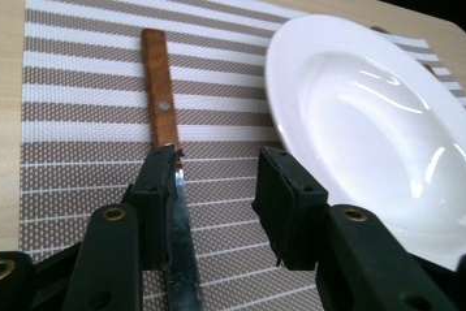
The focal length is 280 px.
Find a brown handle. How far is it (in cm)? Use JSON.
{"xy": [154, 47], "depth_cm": 17.3}
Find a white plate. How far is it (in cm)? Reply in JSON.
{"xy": [372, 122], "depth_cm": 22.5}
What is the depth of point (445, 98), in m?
0.234
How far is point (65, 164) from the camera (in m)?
0.132
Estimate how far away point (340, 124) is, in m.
0.209
